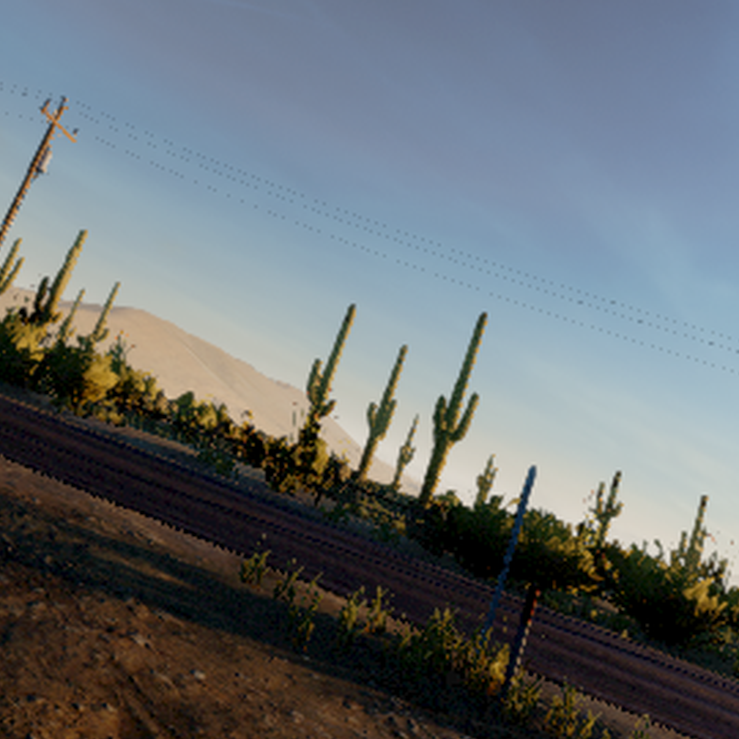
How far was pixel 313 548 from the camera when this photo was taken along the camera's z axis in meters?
12.5

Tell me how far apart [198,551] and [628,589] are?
13.1 m

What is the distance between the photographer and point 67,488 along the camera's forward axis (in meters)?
9.67

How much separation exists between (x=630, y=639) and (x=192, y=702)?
50.5 feet

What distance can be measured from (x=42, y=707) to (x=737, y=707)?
11.3 metres

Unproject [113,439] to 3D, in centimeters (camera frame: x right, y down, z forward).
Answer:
(-571, 139, 1947)

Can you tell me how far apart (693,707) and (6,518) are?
8060 millimetres

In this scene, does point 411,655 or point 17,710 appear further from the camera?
point 411,655

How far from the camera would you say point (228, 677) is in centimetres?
553

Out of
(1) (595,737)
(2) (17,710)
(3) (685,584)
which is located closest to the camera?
(2) (17,710)

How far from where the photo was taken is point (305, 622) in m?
6.79

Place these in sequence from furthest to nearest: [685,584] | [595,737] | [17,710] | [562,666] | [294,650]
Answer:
[685,584] → [562,666] → [595,737] → [294,650] → [17,710]

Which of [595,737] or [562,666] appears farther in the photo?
[562,666]

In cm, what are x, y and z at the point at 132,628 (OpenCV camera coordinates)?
(-149, 153, 568)

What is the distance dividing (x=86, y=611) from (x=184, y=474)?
11054mm

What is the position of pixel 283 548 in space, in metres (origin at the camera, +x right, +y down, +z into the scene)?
(-1.11, 2.05, 11.14)

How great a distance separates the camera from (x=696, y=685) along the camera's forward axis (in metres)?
13.9

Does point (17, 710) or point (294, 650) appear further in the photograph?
point (294, 650)

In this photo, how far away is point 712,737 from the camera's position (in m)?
9.48

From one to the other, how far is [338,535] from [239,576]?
765cm

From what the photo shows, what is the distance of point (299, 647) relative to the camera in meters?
6.95

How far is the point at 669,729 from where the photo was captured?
899 centimetres

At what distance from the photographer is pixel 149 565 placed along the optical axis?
24.8 ft
